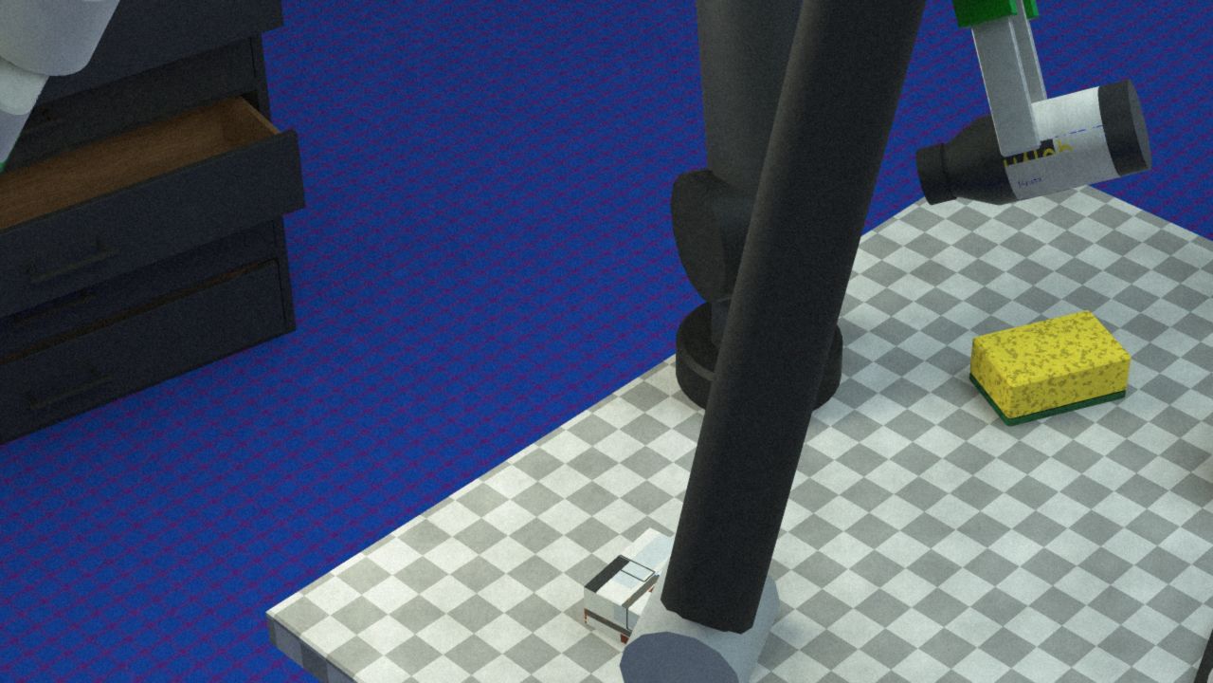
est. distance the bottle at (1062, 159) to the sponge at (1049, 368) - 0.43 meters
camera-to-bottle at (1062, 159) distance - 1.16 meters
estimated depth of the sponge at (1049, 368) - 1.57 meters
